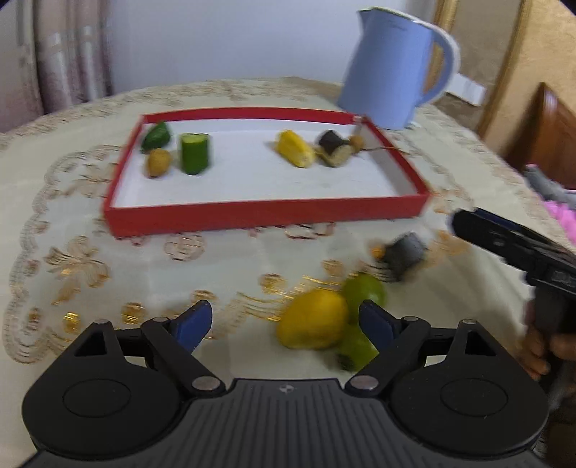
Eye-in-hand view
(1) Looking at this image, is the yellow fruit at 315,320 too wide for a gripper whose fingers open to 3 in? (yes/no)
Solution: No.
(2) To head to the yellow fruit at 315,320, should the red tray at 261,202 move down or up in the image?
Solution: Down.
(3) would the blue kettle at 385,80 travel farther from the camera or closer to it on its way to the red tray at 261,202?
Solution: Closer.
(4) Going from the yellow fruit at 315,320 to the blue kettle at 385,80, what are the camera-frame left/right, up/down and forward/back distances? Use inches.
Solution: 6.3 in right; 13.1 in up; 9.9 in forward.
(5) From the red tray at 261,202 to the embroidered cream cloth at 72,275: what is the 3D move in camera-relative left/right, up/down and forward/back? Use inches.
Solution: 6.1 in left; 2.3 in down; 1.6 in back.
